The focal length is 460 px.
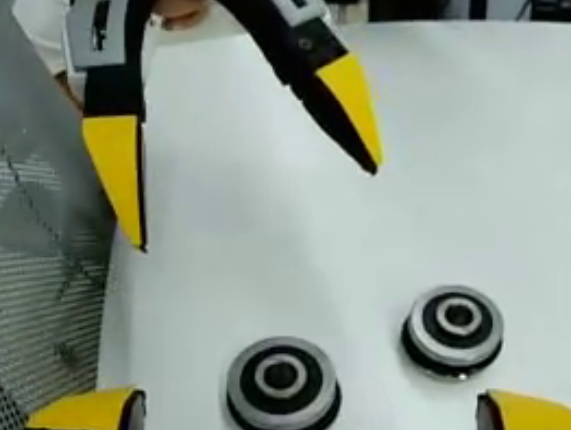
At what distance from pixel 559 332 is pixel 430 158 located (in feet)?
0.519

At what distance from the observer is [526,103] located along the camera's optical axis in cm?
37.6

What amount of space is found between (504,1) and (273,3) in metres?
1.807

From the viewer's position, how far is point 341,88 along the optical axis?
0.554 feet

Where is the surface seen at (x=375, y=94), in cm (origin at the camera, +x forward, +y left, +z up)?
(39.4, -8.0, 10.6)

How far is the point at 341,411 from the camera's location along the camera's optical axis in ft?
0.564

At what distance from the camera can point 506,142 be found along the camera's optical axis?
323mm

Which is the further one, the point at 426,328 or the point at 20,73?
the point at 20,73

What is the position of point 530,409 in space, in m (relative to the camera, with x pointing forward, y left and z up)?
(0.087, -0.054, -0.045)

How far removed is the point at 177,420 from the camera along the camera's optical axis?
17.1 centimetres

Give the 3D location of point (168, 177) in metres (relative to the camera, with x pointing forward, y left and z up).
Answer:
(0.304, 0.079, 0.024)

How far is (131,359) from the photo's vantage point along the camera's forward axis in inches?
7.66

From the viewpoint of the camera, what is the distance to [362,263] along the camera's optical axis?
0.773ft

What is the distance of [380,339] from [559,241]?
128 mm

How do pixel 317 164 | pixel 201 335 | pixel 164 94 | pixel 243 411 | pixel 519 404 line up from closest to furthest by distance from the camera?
1. pixel 519 404
2. pixel 243 411
3. pixel 201 335
4. pixel 317 164
5. pixel 164 94

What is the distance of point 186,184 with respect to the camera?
0.298 meters

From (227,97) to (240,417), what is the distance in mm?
303

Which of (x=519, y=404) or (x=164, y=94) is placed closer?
(x=519, y=404)

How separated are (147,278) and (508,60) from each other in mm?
455

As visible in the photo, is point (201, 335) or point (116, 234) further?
point (116, 234)

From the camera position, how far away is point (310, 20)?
0.175 meters

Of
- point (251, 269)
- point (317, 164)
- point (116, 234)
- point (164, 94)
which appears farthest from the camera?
point (164, 94)

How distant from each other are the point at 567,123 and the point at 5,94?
1.415 feet
